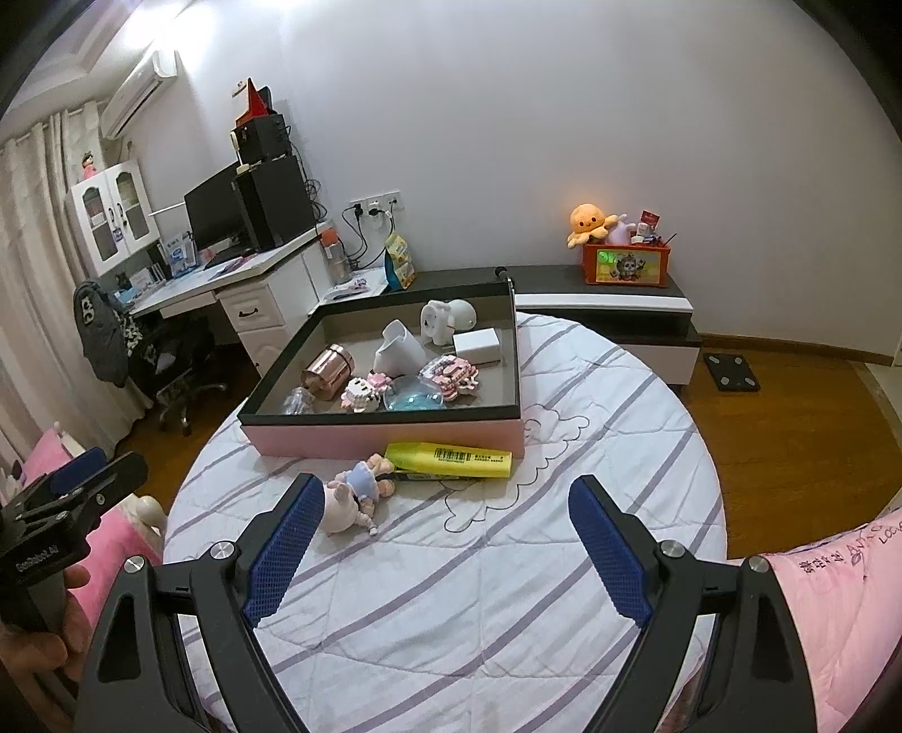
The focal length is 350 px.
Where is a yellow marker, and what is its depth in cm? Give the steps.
Pixel: (451, 460)
Endpoints: (385, 453), (510, 466)
Apparent size = sqrt((510 - 385)^2 + (466 - 453)^2) = 126 px
True size: about 10.1 cm
Distance = focal length * true size / apparent size = 350 * 10.1 / 126 = 28.1 cm
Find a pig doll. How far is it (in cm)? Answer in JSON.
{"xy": [353, 499], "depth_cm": 24.9}
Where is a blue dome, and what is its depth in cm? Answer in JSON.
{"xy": [412, 395], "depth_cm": 33.6}
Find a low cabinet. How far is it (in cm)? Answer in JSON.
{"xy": [609, 294], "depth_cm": 107.9}
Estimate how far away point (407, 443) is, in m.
0.285
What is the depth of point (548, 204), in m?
1.191
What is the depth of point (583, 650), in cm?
15.3
